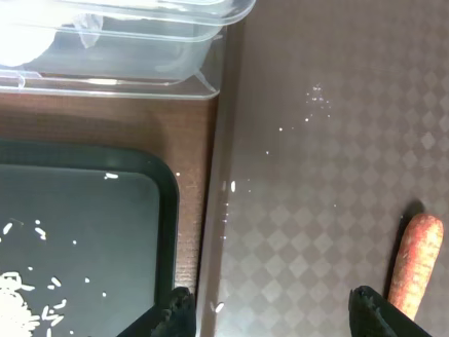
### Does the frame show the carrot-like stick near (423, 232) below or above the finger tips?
above

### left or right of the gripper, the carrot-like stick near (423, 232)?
right

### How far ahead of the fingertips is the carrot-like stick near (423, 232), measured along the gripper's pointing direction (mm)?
134 millimetres

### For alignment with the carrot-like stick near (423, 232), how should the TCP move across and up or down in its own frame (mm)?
114 millimetres right; 67 millimetres down

